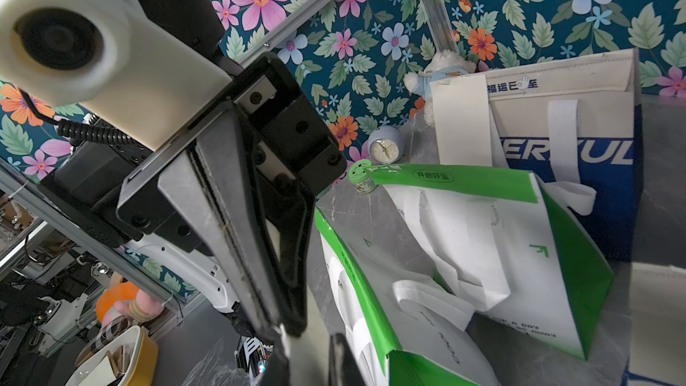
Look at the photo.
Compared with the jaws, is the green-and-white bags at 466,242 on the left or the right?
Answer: Right
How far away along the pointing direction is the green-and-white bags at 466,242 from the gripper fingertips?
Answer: 19.2 cm
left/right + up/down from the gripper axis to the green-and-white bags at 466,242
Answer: 16.6 cm to the right, 10.9 cm down
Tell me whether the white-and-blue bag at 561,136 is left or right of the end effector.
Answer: Right
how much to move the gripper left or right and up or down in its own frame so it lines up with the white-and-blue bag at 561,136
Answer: 27.8 cm to the right, 2.6 cm down
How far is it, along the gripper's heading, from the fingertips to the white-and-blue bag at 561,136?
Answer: 25.6 cm
